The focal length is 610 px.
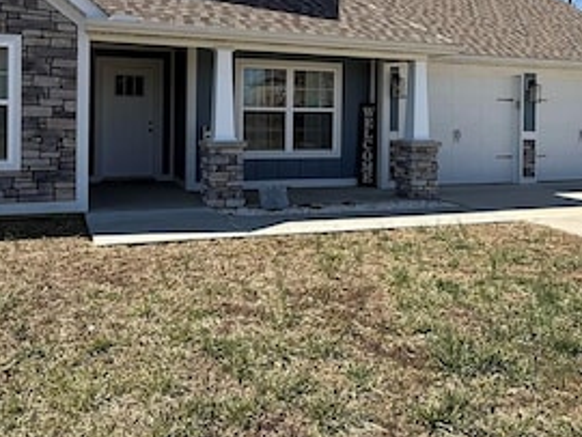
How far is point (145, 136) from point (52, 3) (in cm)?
465

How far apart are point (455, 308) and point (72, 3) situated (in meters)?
6.19

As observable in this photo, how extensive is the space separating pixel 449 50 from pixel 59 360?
28.6 ft

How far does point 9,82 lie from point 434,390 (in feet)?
21.7

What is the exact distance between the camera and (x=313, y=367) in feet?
13.2

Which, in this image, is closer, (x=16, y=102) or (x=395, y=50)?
(x=16, y=102)

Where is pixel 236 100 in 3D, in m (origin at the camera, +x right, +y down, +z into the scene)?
(-0.99, -2.14, 10.52)

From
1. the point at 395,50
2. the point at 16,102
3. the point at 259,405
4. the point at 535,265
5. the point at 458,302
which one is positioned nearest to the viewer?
the point at 259,405

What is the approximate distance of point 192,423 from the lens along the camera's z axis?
334 cm

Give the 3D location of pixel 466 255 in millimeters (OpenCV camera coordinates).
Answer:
(1870, 336, 6837)

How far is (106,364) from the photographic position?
3.93m

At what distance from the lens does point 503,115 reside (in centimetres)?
1289

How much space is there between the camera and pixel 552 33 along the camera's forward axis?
13780 mm

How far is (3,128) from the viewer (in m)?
7.83

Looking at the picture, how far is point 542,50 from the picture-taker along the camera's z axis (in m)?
12.8

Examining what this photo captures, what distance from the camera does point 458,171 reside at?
12.7 metres

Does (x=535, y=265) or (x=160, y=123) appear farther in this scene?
(x=160, y=123)

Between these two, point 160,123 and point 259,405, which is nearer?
point 259,405

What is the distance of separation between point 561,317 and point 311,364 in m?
2.18

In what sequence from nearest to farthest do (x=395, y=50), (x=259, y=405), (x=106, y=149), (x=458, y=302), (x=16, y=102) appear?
(x=259, y=405) < (x=458, y=302) < (x=16, y=102) < (x=395, y=50) < (x=106, y=149)

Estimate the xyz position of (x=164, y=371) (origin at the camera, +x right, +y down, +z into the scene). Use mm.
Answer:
(-782, 902, 3874)

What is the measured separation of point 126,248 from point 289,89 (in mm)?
5232

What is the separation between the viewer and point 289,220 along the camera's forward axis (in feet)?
27.8
